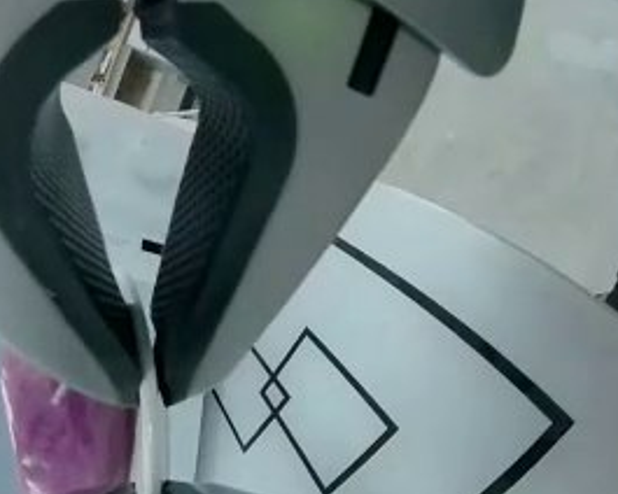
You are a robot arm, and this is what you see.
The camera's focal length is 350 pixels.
As seen in the photo, which lies farther from the camera: the spot at <437, 350> or the spot at <348, 12>?
Between the spot at <437, 350> and the spot at <348, 12>, the one lying at greater depth is the spot at <437, 350>.
What distance is the spot at <229, 327> from the camera at, in centimeters?
The range from the camera to the spot at <229, 327> is 9.3 centimetres.
What's the distance to the spot at <80, 341> from the camera position, in centimeters?
The spot at <80, 341> has a depth from the camera of 7.2 centimetres.
Estimate the camera's range to the spot at <110, 117>. In centimeters, please.
From the viewpoint of this photo, the spot at <110, 117> is 24.9 centimetres away.
Estimate the distance between the camera and the spot at <271, 133>. In centimeters, please.
The distance from the camera to the spot at <271, 133> comes out to 7.3 centimetres.
How far is the spot at <302, 126> from me, looking through this camera, in centimeters?
The spot at <302, 126> has a depth from the camera of 7.5 centimetres.
